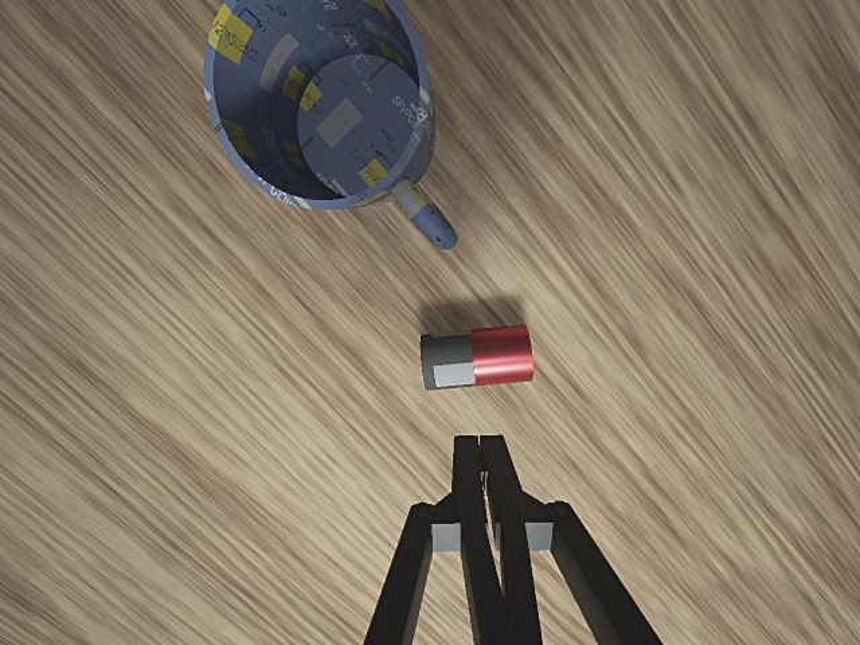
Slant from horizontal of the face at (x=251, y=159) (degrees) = 89
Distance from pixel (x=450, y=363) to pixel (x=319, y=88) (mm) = 161
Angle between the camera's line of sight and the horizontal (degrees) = 74
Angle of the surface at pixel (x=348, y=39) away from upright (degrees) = 1
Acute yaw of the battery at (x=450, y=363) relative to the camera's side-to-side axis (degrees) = 7
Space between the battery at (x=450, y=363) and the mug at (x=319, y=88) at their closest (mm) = 55
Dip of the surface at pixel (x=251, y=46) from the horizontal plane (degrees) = 90
